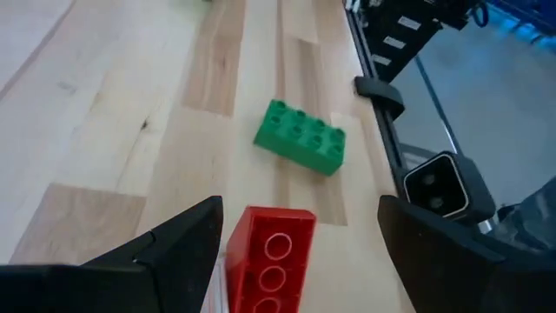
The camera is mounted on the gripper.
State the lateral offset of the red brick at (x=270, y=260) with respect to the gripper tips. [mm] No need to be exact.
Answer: 14 mm to the left
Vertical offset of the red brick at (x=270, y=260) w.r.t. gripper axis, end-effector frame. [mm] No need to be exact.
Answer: 32 mm down
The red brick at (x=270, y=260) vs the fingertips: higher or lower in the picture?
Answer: lower
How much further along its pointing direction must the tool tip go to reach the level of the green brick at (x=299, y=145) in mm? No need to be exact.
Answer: 94 mm
